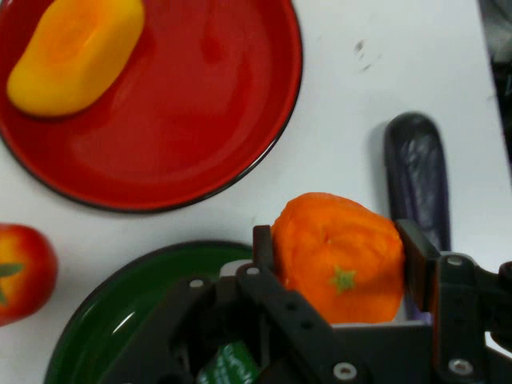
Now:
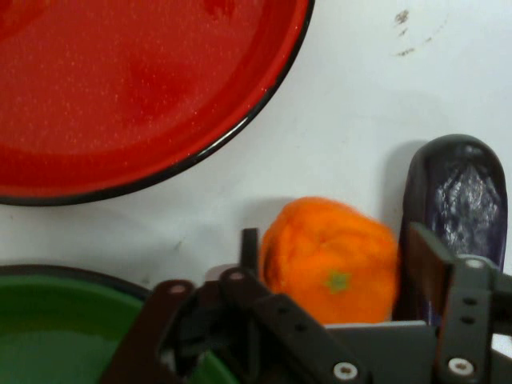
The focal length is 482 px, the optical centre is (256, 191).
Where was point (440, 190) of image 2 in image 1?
[402, 150]
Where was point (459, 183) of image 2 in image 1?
[412, 143]
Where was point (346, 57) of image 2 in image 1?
[328, 80]
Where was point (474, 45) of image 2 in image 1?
[409, 52]
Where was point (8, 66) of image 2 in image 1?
[126, 135]
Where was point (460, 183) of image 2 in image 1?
[412, 142]
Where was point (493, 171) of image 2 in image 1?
[430, 130]
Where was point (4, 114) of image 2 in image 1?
[132, 164]
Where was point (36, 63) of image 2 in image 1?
[142, 129]
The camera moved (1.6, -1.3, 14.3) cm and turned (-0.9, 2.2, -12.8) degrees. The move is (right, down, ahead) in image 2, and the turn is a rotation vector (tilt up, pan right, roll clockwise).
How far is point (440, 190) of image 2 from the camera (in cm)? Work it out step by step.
Same point in image 1: (402, 150)
Lens distortion: small
Corrected for the turn = (402, 150) rotated by (0.9, -2.2, 12.8) degrees = (388, 174)
Disparity in x = 388 - 440 = -52 px
Pixels from centre = 388 - 256 = 132 px
Depth = (focal length * move right - pixels from centre * move ahead) / disparity = (482 * 1.6 - 132 * 14.3) / (-52) = (771.2 - 1887.6) / (-52) = -1116.4 / (-52) = 21.5 cm
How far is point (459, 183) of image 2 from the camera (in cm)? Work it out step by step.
Same point in image 1: (412, 143)
Lens distortion: small
Corrected for the turn = (412, 143) rotated by (0.9, -2.2, 12.8) degrees = (400, 169)
Disparity in x = 400 - 459 = -59 px
Pixels from centre = 400 - 256 = 144 px
Depth = (focal length * move right - pixels from centre * move ahead) / disparity = (482 * 1.6 - 144 * 14.3) / (-59) = (771.2 - 2059.2) / (-59) = -1288 / (-59) = 21.8 cm
